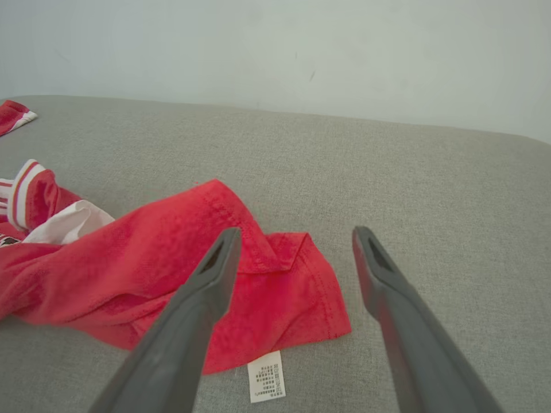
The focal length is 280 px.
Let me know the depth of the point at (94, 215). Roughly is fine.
9 inches

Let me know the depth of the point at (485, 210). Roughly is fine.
11 inches

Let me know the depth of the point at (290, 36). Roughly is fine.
19 inches

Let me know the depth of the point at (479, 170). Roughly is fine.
13 inches

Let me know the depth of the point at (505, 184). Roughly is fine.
12 inches

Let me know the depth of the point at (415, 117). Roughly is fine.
21 inches

